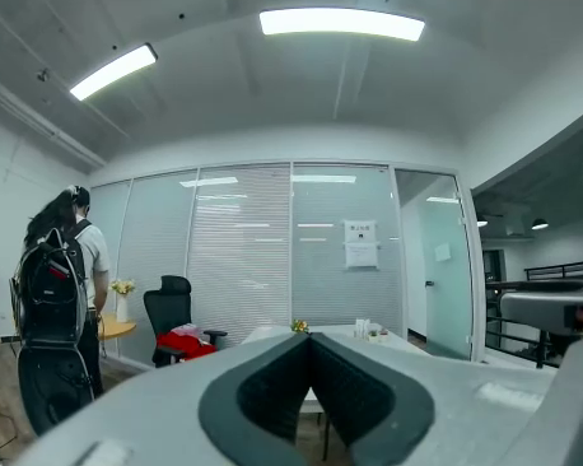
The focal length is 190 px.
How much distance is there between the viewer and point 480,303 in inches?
57.11

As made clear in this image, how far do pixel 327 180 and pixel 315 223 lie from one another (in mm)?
486

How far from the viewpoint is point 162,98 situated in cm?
221.0

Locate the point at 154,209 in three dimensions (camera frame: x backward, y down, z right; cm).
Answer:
(-203.0, -28.3, -161.5)

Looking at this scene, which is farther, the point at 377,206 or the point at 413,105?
the point at 413,105

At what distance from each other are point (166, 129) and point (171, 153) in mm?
509

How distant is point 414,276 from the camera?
97.63 inches

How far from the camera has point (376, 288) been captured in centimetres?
164.2

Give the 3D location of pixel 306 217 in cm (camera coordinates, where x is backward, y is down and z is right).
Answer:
(-184.5, -15.4, 14.0)

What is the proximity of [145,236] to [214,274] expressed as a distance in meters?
1.023

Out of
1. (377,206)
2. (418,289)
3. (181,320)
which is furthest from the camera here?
(418,289)

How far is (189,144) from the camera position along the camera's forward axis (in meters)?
2.181

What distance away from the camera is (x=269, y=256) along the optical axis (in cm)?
178.7

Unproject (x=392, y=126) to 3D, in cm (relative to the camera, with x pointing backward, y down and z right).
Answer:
(-199.2, -131.4, 121.0)

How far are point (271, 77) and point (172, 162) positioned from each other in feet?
5.349

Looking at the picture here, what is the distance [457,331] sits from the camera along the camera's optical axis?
1.651 meters

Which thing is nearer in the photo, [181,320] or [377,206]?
[181,320]

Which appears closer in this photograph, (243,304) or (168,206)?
(243,304)

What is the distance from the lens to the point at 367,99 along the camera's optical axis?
6.902ft

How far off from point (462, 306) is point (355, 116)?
2.606 metres

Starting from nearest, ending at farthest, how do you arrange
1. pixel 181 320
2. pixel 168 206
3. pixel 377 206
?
pixel 181 320 → pixel 377 206 → pixel 168 206

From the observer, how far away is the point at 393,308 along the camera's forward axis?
5.198ft

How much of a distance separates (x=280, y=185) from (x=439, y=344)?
2.892m
